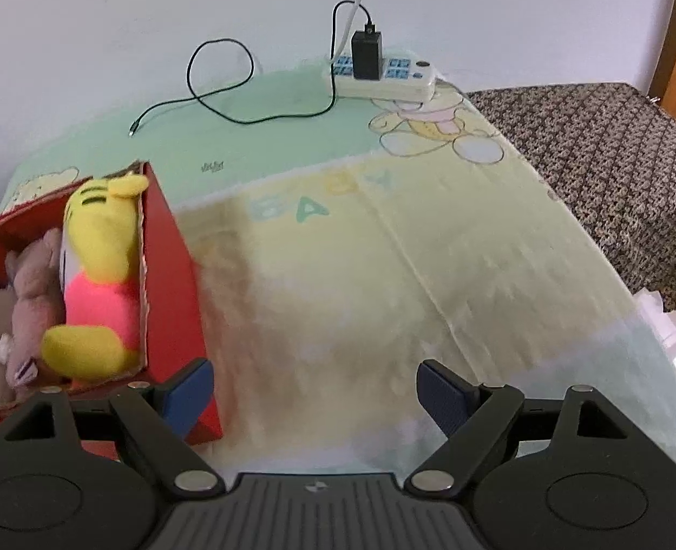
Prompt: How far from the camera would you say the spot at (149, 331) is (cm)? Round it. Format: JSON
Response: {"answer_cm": 20}

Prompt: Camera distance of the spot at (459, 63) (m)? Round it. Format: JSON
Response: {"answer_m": 0.73}

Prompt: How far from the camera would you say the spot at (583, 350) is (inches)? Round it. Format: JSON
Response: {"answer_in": 12}

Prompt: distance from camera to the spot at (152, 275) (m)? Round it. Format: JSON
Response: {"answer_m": 0.23}

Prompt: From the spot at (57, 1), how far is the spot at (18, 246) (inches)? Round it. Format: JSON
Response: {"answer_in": 17}

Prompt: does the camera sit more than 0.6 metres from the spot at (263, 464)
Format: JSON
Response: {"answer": false}

